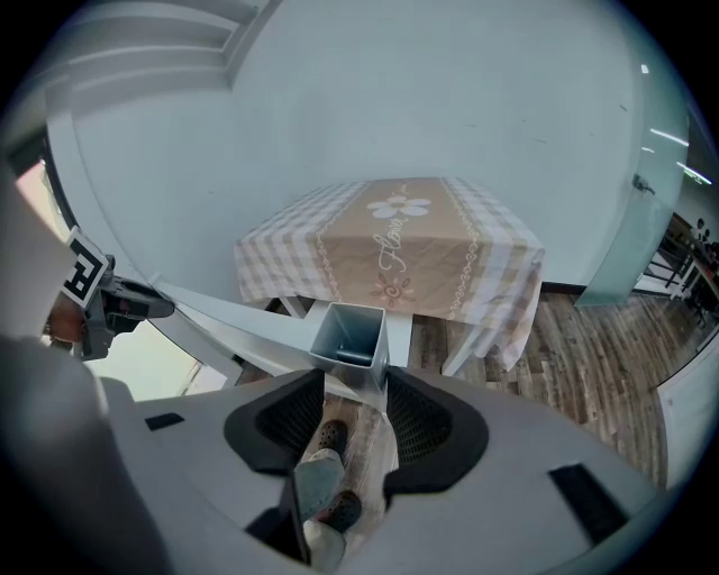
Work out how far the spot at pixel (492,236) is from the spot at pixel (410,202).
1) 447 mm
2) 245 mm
2
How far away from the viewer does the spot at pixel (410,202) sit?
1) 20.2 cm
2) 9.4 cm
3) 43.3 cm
3
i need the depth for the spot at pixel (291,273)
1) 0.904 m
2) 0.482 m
2
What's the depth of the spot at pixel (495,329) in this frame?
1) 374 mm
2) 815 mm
1
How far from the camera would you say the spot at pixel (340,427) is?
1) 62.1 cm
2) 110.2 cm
1
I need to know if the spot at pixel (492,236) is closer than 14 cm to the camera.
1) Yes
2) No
2
